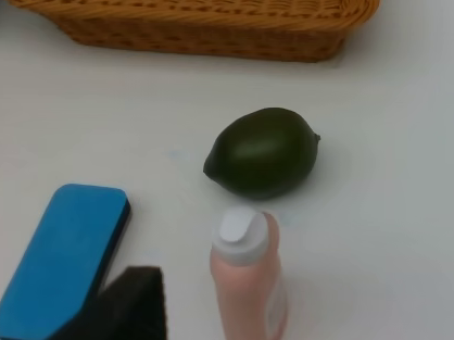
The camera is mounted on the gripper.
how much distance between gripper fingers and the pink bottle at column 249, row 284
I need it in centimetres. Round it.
20 centimetres
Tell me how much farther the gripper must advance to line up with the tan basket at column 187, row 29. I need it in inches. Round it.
15 inches
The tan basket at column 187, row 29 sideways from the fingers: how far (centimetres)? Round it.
10 centimetres left
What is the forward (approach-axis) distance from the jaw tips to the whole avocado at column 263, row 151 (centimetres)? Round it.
28 centimetres
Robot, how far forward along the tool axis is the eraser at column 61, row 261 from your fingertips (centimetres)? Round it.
24 centimetres
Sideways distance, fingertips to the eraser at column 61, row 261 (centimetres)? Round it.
16 centimetres left
